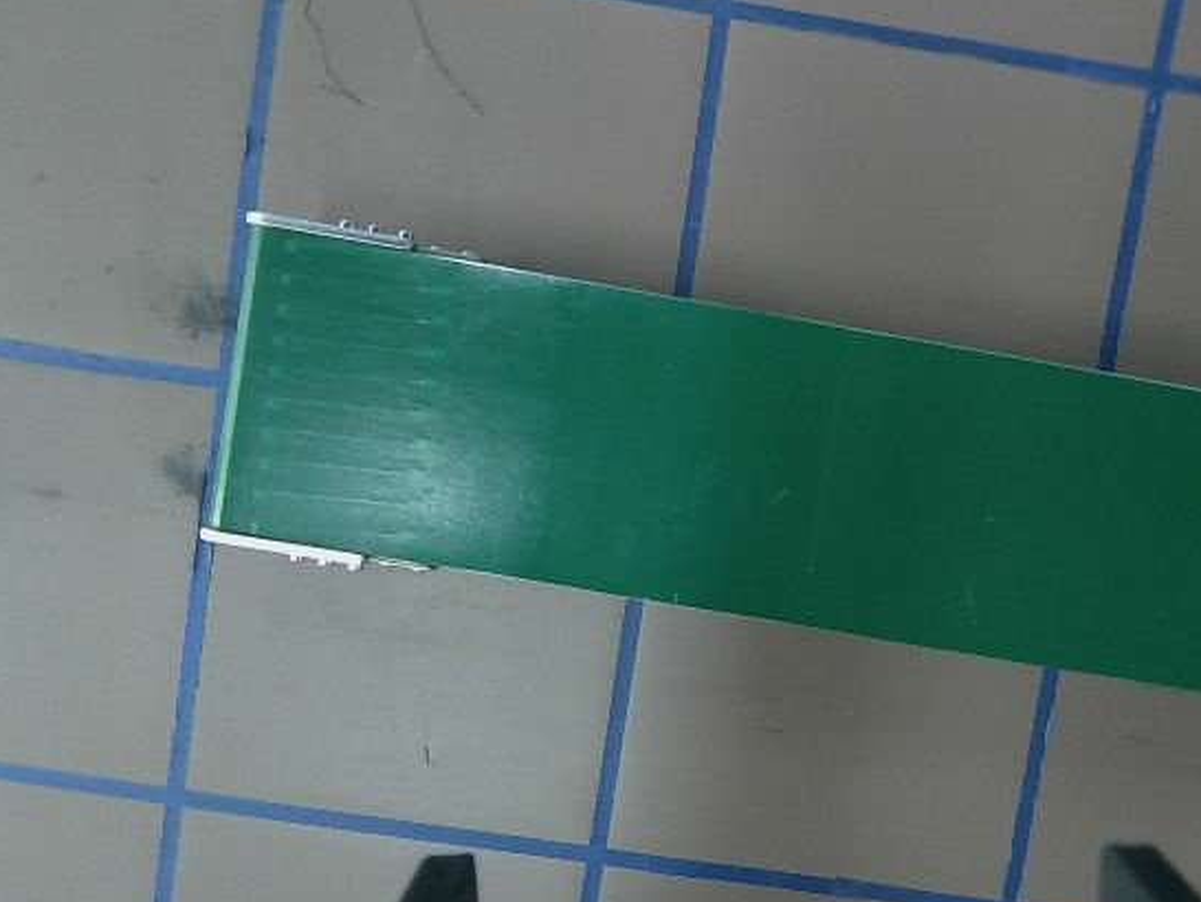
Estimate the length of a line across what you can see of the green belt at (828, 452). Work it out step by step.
Physical span ~ 14.7 cm
Edges: (801, 623), (849, 330)
Span in pixels = sqrt((849 - 801)**2 + (623 - 330)**2) = 297 px
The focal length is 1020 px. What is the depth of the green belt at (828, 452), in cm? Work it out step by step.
Depth = focal length * physical span / span in pixels = 1020 * 14.7 / 297 = 50.5 cm
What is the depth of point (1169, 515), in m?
0.511
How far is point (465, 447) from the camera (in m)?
0.501
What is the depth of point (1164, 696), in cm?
58.9
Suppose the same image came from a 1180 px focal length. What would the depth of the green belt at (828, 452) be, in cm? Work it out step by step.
Depth = focal length * physical span / span in pixels = 1180 * 14.7 / 297 = 58.4 cm
